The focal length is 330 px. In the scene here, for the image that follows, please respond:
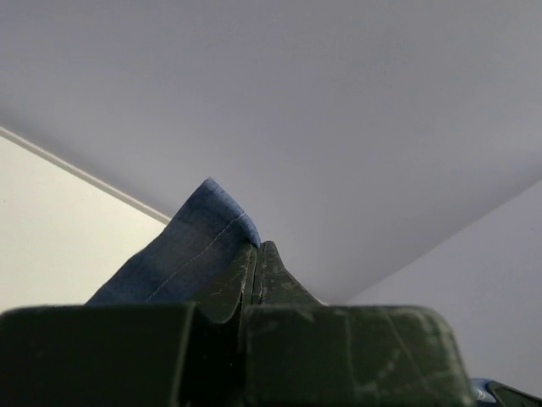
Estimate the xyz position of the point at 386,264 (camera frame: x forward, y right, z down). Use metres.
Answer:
(1.018, 0.348, 0.174)

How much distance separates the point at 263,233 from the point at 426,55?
1.720ft

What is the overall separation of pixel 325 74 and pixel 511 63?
1.199ft

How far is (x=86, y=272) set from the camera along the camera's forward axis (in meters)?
0.51

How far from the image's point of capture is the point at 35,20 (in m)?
0.49

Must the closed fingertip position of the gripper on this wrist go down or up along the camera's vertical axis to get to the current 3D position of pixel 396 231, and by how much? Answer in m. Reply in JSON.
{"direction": "down", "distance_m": 0.049}

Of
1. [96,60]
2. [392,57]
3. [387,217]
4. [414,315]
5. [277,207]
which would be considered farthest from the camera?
[387,217]

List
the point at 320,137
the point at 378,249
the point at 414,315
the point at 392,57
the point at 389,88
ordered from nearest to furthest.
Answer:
the point at 414,315 → the point at 392,57 → the point at 389,88 → the point at 320,137 → the point at 378,249

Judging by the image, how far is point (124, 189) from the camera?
0.70m

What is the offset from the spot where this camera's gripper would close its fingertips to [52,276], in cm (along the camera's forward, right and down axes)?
(31.7, -30.9, 8.1)

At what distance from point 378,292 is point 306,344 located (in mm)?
1108

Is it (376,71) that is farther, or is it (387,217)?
(387,217)

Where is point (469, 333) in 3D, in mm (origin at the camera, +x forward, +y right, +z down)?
(826, 494, 315)

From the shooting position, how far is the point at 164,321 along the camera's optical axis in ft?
0.11

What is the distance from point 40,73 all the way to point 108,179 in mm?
221

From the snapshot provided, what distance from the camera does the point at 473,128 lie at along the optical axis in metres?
0.73

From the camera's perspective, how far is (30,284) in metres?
0.44

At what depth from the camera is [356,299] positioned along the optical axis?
110.2cm

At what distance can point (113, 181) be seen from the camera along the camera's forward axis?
27.18 inches

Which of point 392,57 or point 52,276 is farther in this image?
point 392,57

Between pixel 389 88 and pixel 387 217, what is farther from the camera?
pixel 387 217

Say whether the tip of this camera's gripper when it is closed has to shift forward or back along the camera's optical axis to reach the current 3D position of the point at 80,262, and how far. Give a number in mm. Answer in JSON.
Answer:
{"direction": "forward", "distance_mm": 366}

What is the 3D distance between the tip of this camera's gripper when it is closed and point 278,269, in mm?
45

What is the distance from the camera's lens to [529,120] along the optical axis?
73.4cm

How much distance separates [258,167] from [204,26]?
29.0 cm

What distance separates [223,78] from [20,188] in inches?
14.79

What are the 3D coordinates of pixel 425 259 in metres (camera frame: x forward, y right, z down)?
(1.000, 0.461, 0.154)
